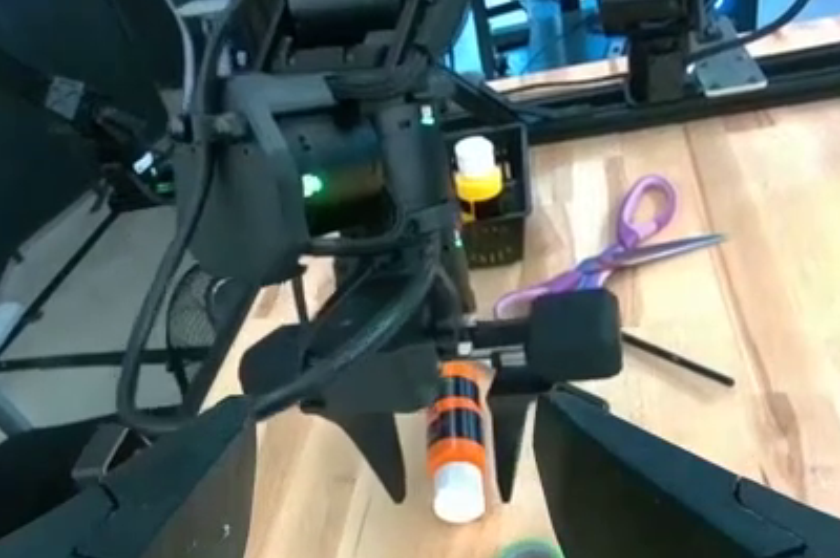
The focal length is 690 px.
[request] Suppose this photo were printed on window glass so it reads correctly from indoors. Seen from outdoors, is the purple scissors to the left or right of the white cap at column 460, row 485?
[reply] Left
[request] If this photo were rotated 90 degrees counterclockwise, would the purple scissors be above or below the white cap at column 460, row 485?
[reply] Above
